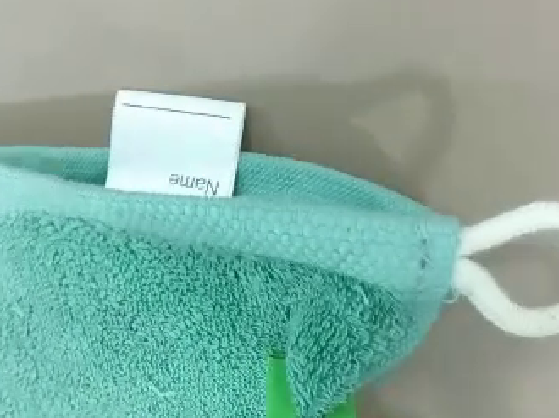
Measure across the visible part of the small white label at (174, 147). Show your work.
Real span ~ 2.2 cm
Opposite edges: (170, 193), (180, 97)
Apparent span = sqrt((180 - 170)**2 + (193 - 97)**2) = 97 px
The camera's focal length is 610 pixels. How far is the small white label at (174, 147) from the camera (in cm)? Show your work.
Depth = focal length * real span / apparent span = 610 * 2.2 / 97 = 13.8 cm
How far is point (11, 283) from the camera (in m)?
0.150
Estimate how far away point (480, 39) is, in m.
0.128
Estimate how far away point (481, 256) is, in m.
0.148
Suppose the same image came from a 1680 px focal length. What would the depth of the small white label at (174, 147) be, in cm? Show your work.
Depth = focal length * real span / apparent span = 1680 * 2.2 / 97 = 38.1 cm
